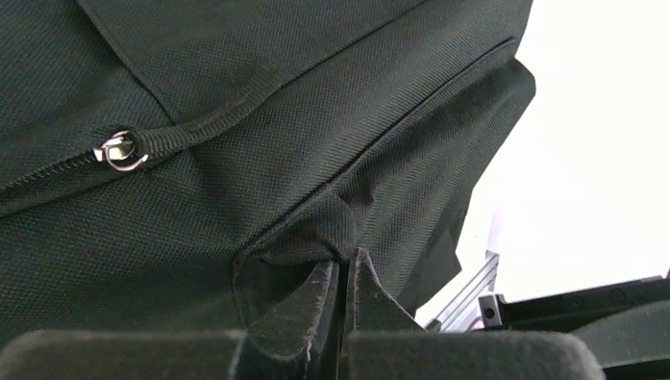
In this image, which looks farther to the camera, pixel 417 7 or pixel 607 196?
pixel 607 196

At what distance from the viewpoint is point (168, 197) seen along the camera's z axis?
0.433ft

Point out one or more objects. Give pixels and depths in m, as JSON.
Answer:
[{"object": "silver zipper slider", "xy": [120, 149], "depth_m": 0.123}, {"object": "bag", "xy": [244, 77], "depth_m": 0.148}]

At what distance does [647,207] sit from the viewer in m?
0.57

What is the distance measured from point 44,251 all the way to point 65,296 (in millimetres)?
15

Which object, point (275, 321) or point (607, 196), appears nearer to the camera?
point (275, 321)

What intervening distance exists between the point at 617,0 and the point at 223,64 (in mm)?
584

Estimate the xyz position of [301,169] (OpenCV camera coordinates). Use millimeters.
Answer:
(-11, -7, 146)

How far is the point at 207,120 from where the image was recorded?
13.5cm

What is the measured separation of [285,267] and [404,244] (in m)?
0.06

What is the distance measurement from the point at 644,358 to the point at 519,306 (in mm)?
64

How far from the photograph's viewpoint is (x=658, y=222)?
0.56 meters

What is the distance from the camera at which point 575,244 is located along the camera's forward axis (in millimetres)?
661

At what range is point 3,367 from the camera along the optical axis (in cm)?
3.4

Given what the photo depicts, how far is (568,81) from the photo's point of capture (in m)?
0.59

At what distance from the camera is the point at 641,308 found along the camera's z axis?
0.16m

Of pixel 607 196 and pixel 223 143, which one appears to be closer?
pixel 223 143

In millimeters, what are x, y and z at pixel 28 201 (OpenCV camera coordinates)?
(-80, 3, 114)
